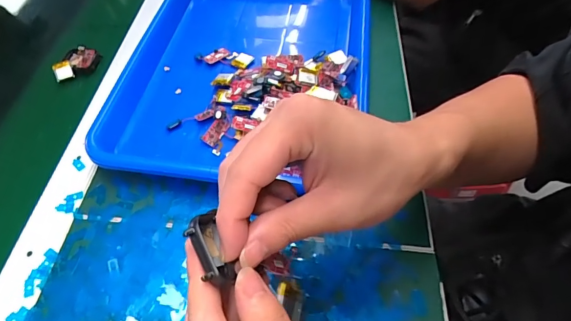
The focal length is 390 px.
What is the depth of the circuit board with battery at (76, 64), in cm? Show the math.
Endpoints: (53, 73), (101, 55)
True span ≈ 6.2 cm
Span in pixels = √((101 − 53)² + (73 − 55)²) = 51 px
Distance from the camera = focal length × true span ÷ span in pixels = 390 × 6.2 ÷ 51 = 47.4 cm
